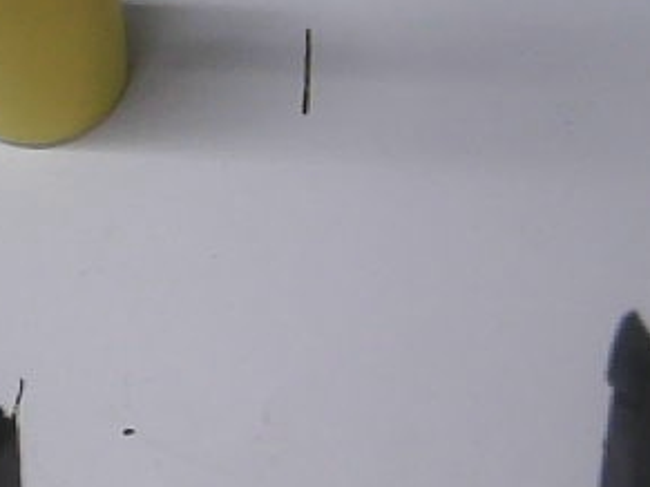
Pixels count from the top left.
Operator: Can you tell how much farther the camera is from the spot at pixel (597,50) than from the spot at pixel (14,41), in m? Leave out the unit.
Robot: 0.103
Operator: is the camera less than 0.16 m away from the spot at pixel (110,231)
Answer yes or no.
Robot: no
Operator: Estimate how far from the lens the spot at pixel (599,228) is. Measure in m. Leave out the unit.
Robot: 0.381
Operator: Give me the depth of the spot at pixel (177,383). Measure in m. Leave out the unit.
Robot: 0.343
